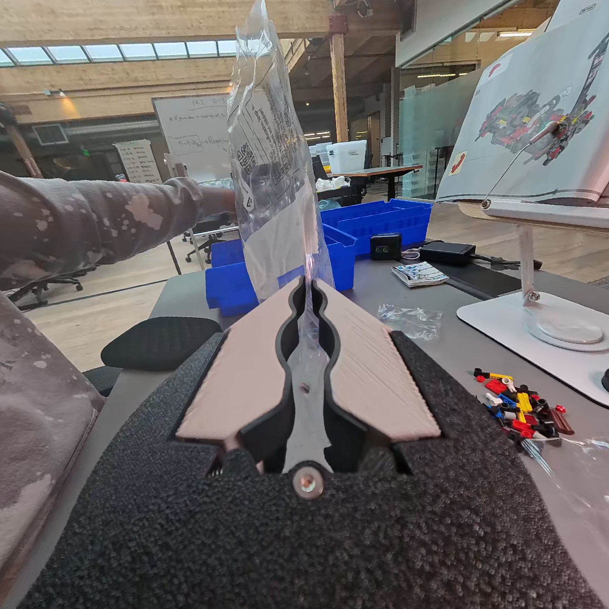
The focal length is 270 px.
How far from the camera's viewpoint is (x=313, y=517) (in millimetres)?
47

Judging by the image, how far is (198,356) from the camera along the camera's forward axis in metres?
0.086

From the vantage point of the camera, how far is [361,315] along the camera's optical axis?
10.4 centimetres

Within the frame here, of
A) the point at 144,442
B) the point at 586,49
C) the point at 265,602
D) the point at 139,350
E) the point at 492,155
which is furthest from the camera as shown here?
the point at 139,350

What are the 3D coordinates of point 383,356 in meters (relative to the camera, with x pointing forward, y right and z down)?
(0.085, 0.025, 0.016)

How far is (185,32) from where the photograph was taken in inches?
165.95

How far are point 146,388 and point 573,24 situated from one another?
655 mm

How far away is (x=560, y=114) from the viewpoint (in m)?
0.286

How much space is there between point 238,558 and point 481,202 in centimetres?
44.3

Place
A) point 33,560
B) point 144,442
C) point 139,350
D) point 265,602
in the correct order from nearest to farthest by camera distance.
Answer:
1. point 265,602
2. point 144,442
3. point 33,560
4. point 139,350

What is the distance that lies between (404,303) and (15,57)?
8.102 meters

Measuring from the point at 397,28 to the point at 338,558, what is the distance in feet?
22.711

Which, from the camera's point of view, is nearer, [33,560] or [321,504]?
[321,504]

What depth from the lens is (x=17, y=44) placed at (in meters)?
3.856

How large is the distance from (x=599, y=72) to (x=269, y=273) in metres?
0.370

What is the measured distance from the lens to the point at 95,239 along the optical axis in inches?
16.70

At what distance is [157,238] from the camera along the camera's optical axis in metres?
0.517

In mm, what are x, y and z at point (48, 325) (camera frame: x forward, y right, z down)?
(2416, -2202, 180)

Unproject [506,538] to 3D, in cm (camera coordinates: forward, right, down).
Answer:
(4.4, 3.4, 3.9)

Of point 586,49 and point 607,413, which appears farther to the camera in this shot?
point 586,49

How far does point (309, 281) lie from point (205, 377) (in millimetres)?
73

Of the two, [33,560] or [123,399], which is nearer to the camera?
[33,560]

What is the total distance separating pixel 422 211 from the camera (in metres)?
0.737
